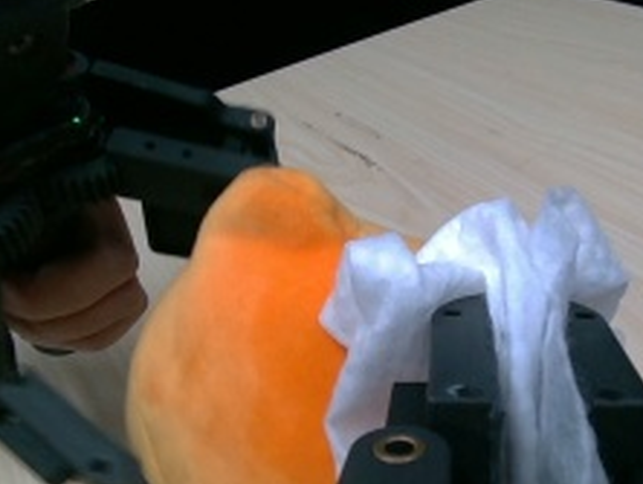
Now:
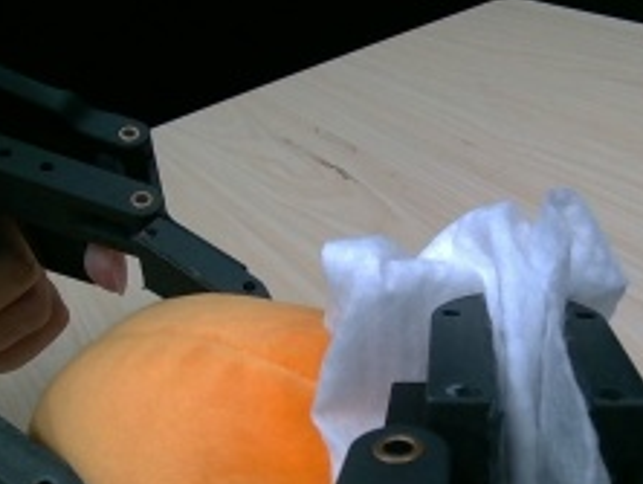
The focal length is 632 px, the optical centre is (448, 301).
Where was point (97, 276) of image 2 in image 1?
moved
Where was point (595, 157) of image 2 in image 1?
[626, 150]
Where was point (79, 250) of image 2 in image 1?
moved
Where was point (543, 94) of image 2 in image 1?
[570, 83]
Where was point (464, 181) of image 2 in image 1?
[492, 171]
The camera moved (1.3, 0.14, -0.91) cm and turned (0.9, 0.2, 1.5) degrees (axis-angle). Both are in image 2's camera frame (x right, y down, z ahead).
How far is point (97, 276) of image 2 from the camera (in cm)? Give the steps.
Same point in image 1: it moved, so can't triangulate
Estimated depth ~ 18.6 cm
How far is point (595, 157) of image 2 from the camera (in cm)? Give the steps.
Same point in image 1: (626, 150)
Lens distortion: small
With the camera's turn undone = (626, 150) rotated by (-0.9, -0.2, -1.5) degrees = (619, 156)
Parallax in x = 619 - 595 = 24 px
Pixels from centre = 619 - 448 = 171 px
Depth = (focal length * move right - pixels from centre * move ahead) / parallax = (632 * 1.3 - 171 * (-0.91)) / 24 = (821.6 - (-155.61)) / 24 = 977.21 / 24 = 40.7 cm
